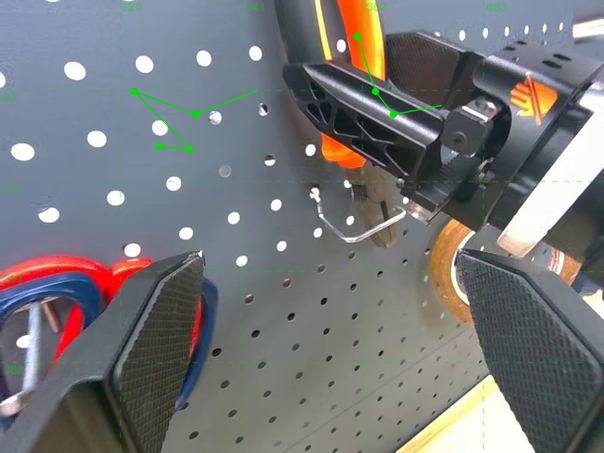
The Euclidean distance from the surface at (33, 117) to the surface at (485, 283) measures 154 millimeters.
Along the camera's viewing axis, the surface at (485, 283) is 92 millimeters out.
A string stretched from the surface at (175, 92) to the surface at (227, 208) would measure 55 millimeters.
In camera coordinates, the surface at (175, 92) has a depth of 148 millimeters.
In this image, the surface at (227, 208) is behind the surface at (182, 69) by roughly 27 millimeters.
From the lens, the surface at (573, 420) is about 62 millimeters away.
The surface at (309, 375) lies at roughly 241 millimeters from the camera.
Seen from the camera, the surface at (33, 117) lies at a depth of 127 millimeters.
